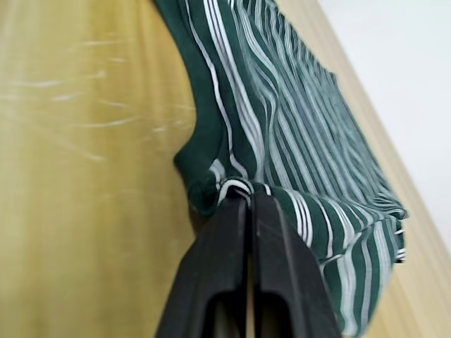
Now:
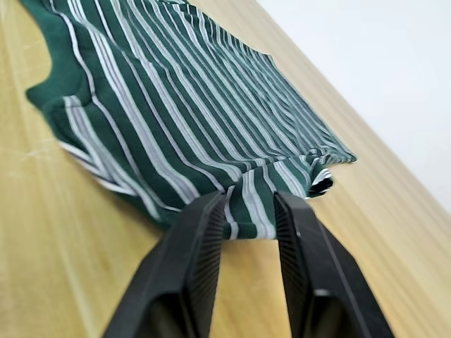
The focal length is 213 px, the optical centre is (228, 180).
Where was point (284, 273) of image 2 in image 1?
on the gripper
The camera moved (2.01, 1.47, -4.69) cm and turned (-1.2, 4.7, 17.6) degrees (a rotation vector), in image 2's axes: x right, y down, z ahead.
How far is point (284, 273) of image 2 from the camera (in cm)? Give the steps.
Same point in image 1: it moves with the camera, so can't triangulate
Depth by eye ≈ 7.3 cm
